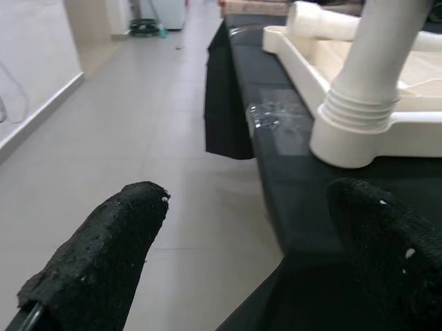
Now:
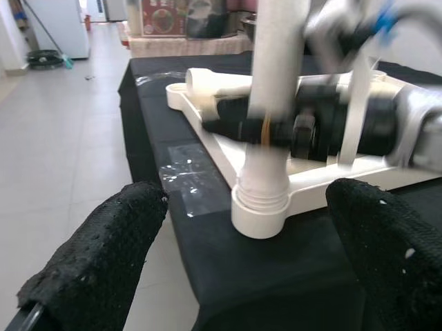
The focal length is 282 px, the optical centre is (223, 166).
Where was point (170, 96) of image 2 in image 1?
[267, 37]
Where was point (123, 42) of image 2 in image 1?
[220, 3]
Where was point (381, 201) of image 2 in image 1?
on the gripper
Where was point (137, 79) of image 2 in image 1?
[231, 30]
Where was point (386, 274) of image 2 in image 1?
on the gripper
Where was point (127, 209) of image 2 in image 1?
on the gripper
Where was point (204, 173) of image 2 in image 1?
[298, 116]
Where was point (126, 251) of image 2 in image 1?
on the gripper
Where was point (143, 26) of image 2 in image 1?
out of view
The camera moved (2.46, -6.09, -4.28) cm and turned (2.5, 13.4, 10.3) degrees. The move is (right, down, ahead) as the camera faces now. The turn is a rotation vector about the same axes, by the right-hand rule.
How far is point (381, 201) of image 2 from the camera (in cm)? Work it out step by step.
Match in image 1: it moves with the camera, so can't triangulate
Depth ≈ 7.8 cm
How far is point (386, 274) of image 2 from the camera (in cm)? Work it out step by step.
Match in image 1: it moves with the camera, so can't triangulate
Depth ≈ 7.0 cm
